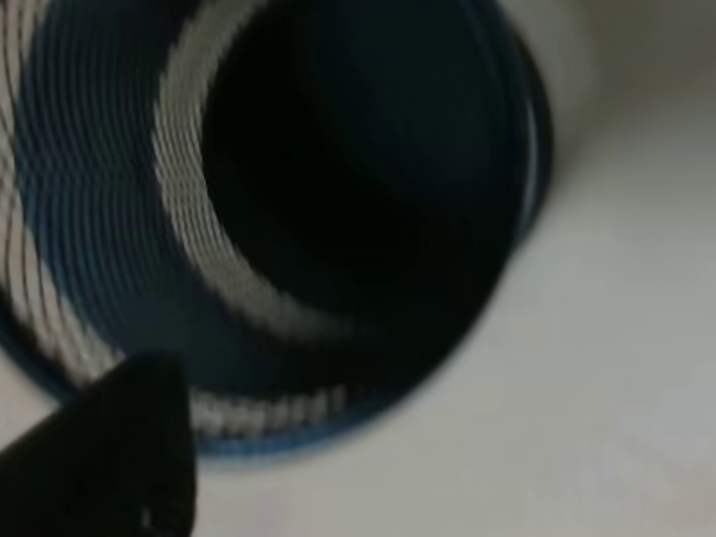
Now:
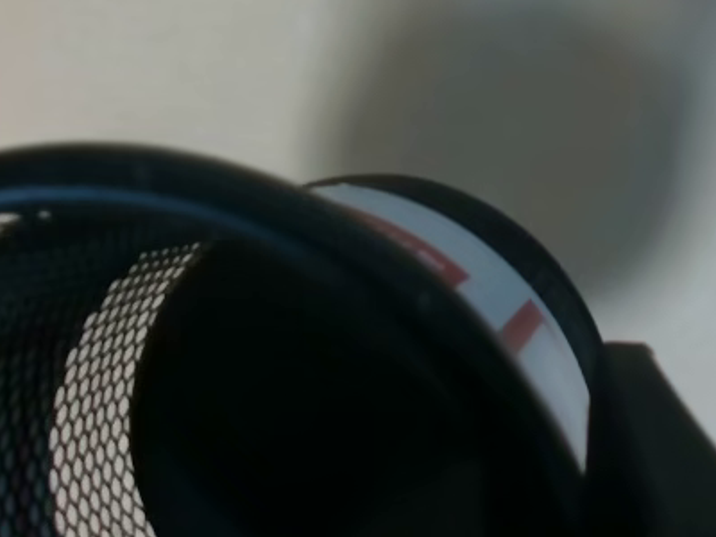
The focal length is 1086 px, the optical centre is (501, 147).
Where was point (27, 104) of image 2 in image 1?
out of view
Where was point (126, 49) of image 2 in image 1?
out of view
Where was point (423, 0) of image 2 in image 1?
out of view
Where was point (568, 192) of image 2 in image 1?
out of view
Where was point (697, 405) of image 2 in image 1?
out of view
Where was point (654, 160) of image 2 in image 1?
out of view
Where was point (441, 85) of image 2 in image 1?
out of view
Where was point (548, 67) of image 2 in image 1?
out of view
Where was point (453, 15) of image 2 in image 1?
out of view
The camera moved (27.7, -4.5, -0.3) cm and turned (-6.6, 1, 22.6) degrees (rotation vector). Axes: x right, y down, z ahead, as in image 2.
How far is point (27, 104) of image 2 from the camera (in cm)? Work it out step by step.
In image 1: out of view, so can't triangulate
Depth by eye ≈ 24.5 cm
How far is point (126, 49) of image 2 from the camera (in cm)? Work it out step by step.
In image 1: out of view, so can't triangulate
Depth by eye ≈ 24.2 cm
